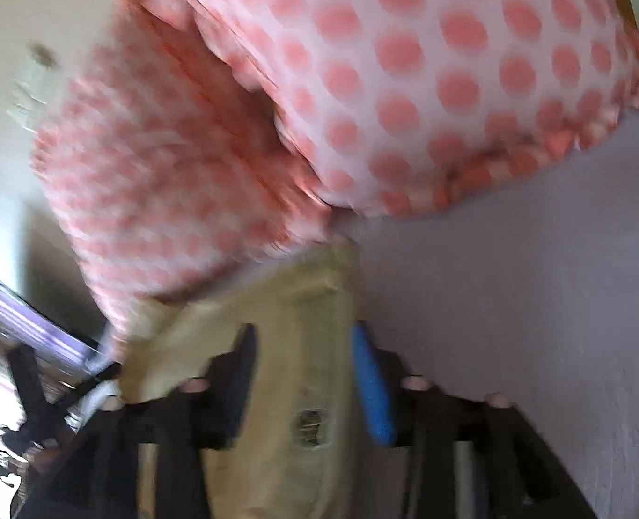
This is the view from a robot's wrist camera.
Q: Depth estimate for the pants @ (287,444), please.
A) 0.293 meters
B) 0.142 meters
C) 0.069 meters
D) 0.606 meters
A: B
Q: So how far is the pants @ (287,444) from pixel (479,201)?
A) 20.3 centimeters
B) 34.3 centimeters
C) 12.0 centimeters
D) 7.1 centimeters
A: A
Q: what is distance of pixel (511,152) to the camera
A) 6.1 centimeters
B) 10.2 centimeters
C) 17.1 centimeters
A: C
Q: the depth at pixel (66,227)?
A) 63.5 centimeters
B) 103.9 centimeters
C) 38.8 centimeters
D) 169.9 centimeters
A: C
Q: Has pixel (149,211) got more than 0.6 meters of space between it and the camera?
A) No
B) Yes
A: A
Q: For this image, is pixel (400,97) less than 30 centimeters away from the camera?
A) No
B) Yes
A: B
